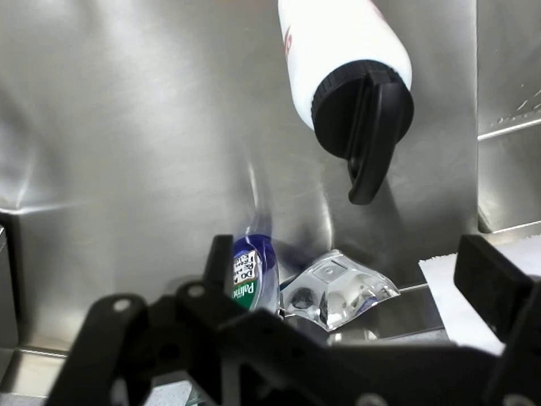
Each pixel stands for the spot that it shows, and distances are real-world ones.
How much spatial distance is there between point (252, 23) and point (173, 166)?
236mm

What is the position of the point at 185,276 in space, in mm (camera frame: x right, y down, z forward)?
(-166, 143, 798)

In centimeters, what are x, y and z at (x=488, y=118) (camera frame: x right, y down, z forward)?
(31.5, -12.3, 60.4)

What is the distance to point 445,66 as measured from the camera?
524 millimetres

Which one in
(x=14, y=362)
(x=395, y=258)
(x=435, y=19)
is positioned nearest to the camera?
(x=435, y=19)

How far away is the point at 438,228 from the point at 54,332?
0.842 meters

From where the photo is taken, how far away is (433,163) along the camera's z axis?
2.068 feet

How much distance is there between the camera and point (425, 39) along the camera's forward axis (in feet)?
1.638

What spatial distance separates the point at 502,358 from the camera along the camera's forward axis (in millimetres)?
80

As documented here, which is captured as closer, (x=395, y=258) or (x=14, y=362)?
(x=395, y=258)

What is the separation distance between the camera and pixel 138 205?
0.662 metres

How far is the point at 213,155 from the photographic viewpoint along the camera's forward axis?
0.602m

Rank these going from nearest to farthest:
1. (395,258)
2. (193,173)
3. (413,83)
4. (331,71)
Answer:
(331,71), (413,83), (193,173), (395,258)

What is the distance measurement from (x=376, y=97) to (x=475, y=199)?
0.519 m

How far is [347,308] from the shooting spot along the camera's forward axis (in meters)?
0.753

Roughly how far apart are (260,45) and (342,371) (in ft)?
1.551

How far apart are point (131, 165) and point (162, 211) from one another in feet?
0.324

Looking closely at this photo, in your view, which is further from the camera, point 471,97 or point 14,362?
point 14,362

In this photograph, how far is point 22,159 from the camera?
591mm

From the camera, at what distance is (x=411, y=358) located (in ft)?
0.302

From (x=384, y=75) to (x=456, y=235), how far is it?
1.860 ft

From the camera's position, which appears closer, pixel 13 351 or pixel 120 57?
pixel 120 57

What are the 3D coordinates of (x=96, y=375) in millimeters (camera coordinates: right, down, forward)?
(-35, 35, 83)
